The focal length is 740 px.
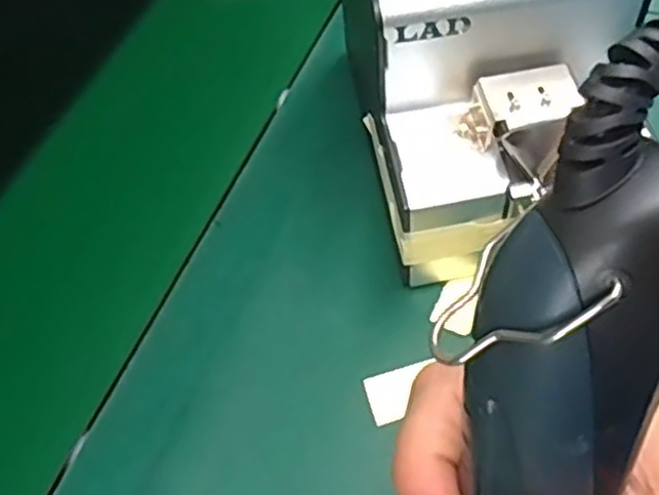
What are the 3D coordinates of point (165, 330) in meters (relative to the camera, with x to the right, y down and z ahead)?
(-0.084, 0.042, 0.394)

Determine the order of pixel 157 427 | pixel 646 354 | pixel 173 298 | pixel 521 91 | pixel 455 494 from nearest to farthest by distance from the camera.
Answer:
pixel 646 354 → pixel 455 494 → pixel 521 91 → pixel 157 427 → pixel 173 298

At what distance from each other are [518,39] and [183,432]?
0.243m

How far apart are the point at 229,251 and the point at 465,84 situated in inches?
6.32

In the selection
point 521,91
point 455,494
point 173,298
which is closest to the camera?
point 455,494

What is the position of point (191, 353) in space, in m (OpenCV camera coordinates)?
(-0.069, 0.053, 0.385)

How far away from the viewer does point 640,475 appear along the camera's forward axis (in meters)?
0.175

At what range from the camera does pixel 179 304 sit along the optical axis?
40.2 centimetres

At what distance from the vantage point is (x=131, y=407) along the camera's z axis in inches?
14.60

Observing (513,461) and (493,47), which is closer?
(513,461)

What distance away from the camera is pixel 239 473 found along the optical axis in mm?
352

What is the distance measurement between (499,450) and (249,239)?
27.6 cm

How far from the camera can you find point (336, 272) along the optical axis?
39.8 cm

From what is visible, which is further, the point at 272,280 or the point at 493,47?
the point at 272,280

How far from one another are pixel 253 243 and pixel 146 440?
0.379 feet

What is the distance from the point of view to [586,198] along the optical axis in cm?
13.2

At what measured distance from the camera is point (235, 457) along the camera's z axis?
14.00 inches

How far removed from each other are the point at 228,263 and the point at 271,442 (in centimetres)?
10.2

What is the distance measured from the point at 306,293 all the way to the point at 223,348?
0.051 m

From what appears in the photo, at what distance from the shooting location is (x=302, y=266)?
1.327 ft

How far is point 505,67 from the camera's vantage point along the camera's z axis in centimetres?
34.6

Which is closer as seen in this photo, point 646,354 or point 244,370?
point 646,354

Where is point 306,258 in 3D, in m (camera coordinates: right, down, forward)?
(-0.012, 0.006, 0.406)
